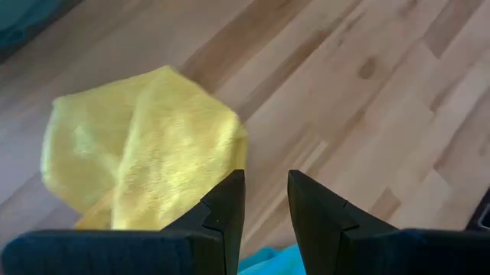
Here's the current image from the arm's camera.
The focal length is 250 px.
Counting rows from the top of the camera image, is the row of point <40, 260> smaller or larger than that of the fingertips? Larger
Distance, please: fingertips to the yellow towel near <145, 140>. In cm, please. Approximately 14.0 centimetres
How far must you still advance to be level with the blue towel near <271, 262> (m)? Approximately 0.091 metres
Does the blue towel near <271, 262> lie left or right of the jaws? Right
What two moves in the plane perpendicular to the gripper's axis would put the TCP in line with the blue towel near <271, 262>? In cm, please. Right 1.4 centimetres, down 14.1 centimetres
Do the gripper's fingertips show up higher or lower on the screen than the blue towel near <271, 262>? Higher
